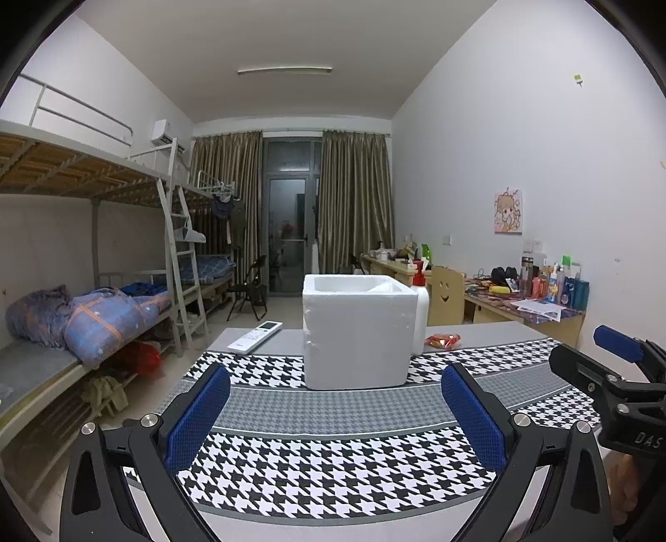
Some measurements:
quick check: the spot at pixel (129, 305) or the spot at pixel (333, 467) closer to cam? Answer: the spot at pixel (333, 467)
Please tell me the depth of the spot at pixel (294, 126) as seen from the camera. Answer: 3.57 m
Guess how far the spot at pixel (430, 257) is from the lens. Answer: 2.78 m
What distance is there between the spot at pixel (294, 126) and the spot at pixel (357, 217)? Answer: 1.89 m
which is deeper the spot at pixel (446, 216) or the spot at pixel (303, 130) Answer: the spot at pixel (303, 130)
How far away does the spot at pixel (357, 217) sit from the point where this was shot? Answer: 3.93 m
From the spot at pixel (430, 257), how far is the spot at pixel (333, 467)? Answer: 2.82 m
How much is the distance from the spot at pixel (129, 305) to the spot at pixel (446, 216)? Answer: 2.73 m
